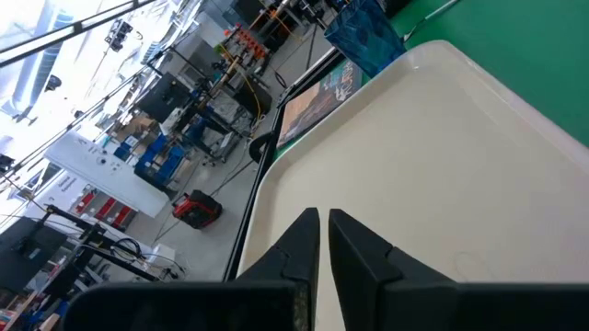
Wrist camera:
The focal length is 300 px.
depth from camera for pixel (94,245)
About 316 cm.
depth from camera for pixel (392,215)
About 29 cm.
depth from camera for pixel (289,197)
About 48 cm.
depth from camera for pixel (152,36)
About 525 cm.
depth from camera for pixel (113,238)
About 342 cm.
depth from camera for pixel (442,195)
About 26 cm.
